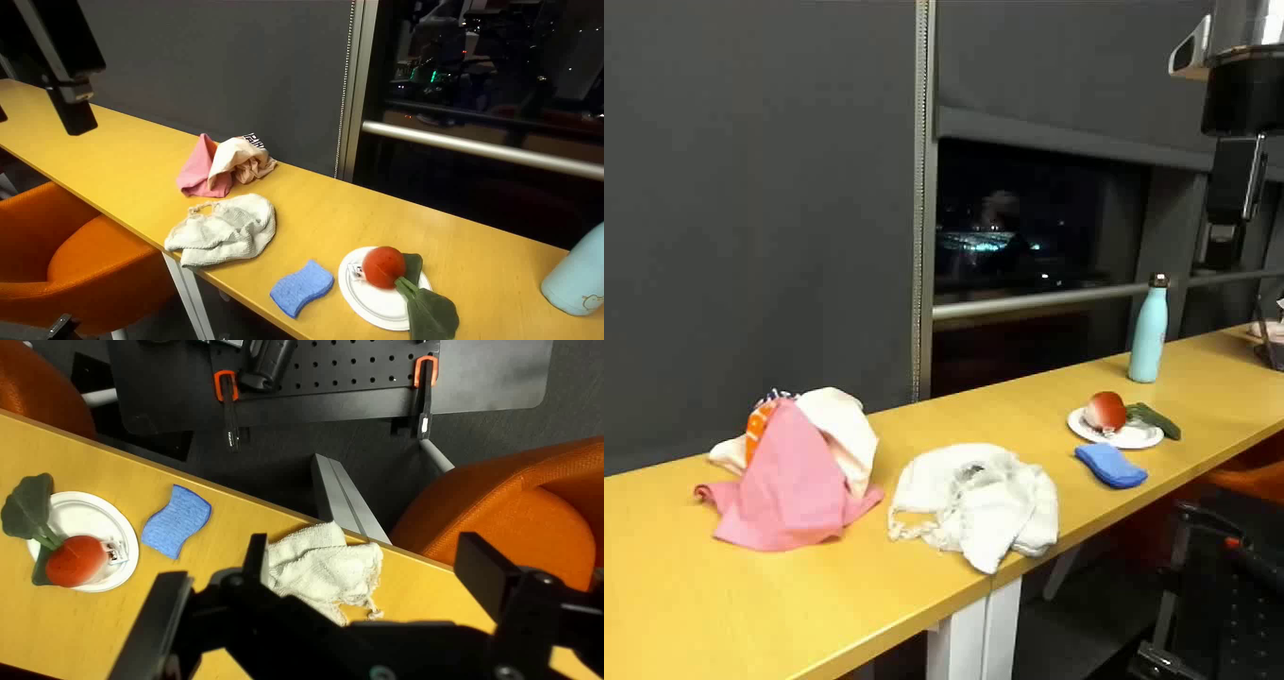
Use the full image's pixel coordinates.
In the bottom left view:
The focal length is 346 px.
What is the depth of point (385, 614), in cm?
60.6
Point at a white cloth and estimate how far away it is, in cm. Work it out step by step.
Pixel: (326, 566)
Edges: (275, 542), (373, 591)
Apparent size = √((373 - 275)² + (591 - 542)²) = 110 px
Physical size ≈ 18.1 cm
Depth = focal length · physical size / apparent size = 346 · 18.1 / 110 = 56.9 cm
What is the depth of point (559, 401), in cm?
121.4
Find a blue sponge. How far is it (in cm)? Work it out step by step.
Pixel: (178, 521)
Edges: (159, 511), (192, 535)
Apparent size = √((192 - 159)² + (535 - 511)²) = 41 px
Physical size ≈ 6.1 cm
Depth = focal length · physical size / apparent size = 346 · 6.1 / 41 = 51.5 cm
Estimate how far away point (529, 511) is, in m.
0.866
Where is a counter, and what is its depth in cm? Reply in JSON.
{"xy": [226, 528], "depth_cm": 55.4}
